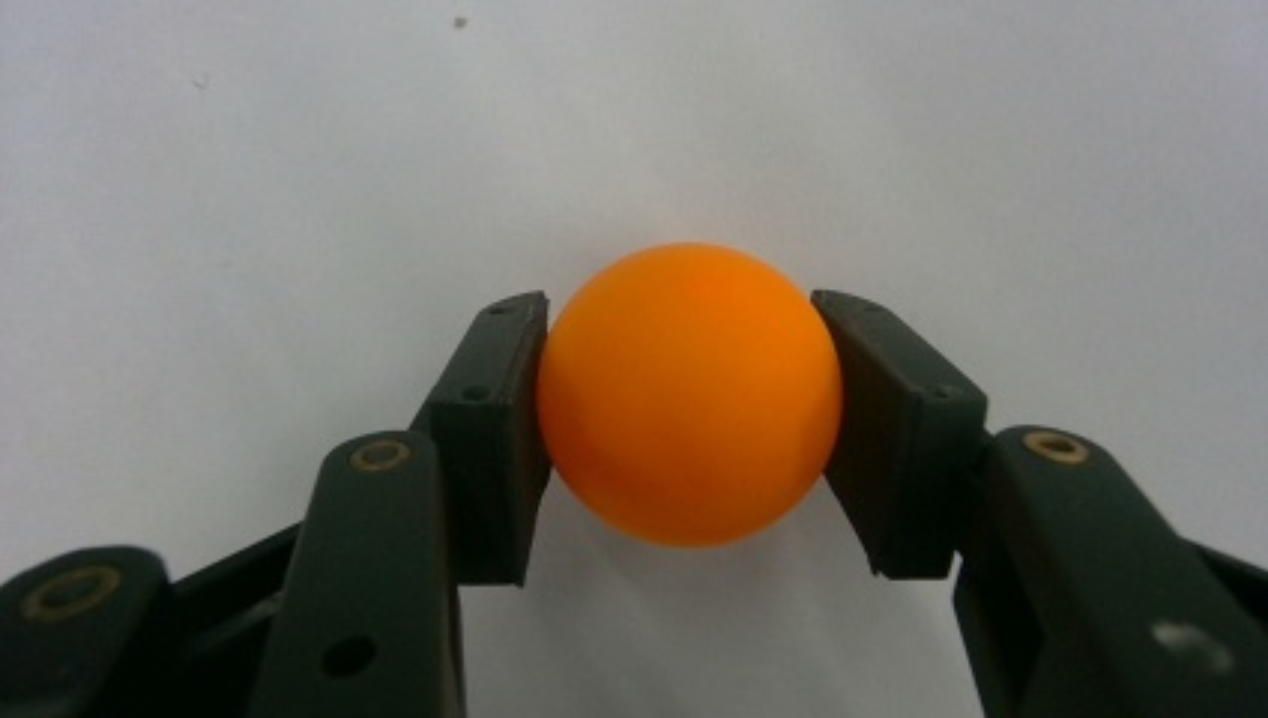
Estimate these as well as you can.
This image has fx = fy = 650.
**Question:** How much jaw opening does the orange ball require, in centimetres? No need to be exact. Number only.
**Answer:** 4

